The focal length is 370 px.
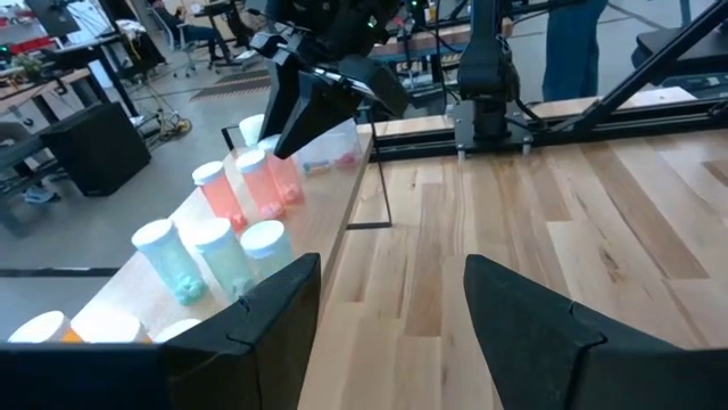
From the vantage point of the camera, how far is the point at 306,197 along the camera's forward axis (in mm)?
364

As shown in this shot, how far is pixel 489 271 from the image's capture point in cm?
9.2

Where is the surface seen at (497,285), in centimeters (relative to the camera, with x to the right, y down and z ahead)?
(3.1, 1.8, 8.7)

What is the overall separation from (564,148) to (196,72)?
226.53 inches

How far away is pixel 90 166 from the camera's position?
282.3 centimetres

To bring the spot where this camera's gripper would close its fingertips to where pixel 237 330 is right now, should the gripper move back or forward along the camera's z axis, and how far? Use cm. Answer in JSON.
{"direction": "back", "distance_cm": 4.8}

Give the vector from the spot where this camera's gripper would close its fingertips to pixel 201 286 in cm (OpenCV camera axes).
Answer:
(-13.6, 4.1, 17.1)

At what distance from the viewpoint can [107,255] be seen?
2.211 m

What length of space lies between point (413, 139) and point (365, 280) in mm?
356

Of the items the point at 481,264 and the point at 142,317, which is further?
the point at 142,317

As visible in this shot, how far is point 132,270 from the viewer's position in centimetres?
32.3

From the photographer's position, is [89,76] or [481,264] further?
[89,76]

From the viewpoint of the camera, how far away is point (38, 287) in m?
2.101

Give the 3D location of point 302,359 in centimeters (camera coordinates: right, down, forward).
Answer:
(-1.5, 3.5, 8.5)

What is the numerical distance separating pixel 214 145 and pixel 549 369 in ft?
12.020

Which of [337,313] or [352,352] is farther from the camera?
[337,313]

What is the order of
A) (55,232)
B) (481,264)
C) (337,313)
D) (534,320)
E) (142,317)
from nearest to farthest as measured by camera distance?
1. (534,320)
2. (481,264)
3. (142,317)
4. (337,313)
5. (55,232)

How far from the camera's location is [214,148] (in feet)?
10.839

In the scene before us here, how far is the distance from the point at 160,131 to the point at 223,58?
6.982ft

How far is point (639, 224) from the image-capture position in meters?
0.445

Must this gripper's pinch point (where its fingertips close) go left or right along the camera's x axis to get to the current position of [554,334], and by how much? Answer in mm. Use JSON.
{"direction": "right", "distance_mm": 24}

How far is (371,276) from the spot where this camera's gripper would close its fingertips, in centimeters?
36.3

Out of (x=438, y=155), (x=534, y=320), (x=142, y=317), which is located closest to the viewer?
(x=534, y=320)

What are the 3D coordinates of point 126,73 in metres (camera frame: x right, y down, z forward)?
(-2.805, -1.574, 4.274)

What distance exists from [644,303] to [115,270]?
7.959 ft

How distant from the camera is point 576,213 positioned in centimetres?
48.3

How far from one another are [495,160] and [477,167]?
1.50 inches
